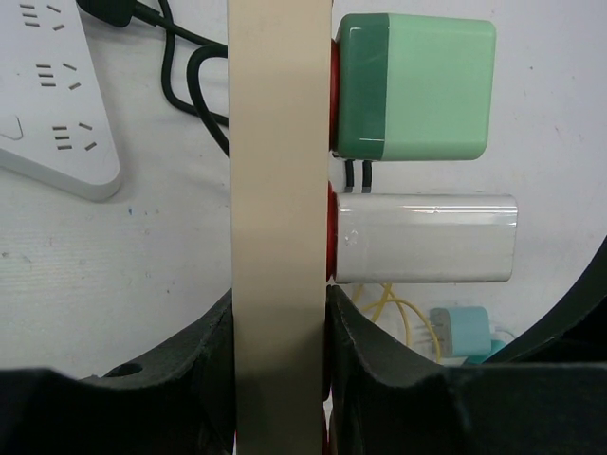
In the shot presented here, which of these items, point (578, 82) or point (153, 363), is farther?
point (578, 82)

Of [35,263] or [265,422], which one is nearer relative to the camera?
[265,422]

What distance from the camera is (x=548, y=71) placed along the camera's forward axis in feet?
1.515

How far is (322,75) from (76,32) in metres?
0.238

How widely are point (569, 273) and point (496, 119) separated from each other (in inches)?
7.47

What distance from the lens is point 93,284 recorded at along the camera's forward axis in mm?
246

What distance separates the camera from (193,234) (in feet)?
0.900

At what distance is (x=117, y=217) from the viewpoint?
0.847 feet

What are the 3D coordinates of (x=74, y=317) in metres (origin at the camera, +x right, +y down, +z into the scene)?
(-0.153, 0.056, 0.238)

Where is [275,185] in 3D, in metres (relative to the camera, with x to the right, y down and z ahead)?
(-0.009, -0.012, 0.102)

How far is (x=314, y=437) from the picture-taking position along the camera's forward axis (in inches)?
4.31

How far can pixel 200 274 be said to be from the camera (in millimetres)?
271

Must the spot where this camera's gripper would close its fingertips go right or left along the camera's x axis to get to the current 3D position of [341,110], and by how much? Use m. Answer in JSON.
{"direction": "right", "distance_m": 0.017}

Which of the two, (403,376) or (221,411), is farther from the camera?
(221,411)

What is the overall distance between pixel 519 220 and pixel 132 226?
376mm

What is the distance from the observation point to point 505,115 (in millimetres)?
419

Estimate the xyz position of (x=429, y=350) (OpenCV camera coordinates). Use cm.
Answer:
(10.5, 10.6, 32.5)

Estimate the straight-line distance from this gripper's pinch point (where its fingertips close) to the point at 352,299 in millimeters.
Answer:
170

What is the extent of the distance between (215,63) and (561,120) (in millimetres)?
418

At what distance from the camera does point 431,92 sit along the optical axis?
101 mm

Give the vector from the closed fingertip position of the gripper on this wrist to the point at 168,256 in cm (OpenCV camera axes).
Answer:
(-9.4, -0.6, 11.7)

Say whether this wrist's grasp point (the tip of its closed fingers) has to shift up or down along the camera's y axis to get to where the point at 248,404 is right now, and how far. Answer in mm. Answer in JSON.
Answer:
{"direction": "down", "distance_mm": 27}

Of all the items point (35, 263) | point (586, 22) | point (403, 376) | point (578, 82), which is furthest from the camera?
point (586, 22)

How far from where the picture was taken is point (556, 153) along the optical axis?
1.437 feet

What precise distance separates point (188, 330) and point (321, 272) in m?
0.040

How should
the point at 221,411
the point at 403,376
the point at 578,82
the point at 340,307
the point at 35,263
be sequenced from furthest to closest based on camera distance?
the point at 578,82 → the point at 35,263 → the point at 340,307 → the point at 221,411 → the point at 403,376

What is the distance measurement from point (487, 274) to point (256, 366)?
2.99 inches
